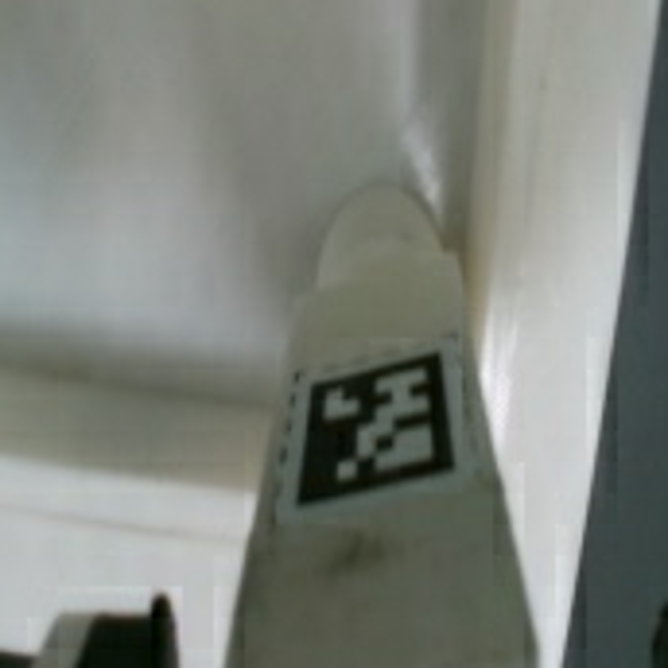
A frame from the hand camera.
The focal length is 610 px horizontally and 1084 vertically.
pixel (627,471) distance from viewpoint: 16.0 cm
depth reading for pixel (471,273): 13.7 cm
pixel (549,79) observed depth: 11.3 cm
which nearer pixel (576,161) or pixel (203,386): pixel (576,161)
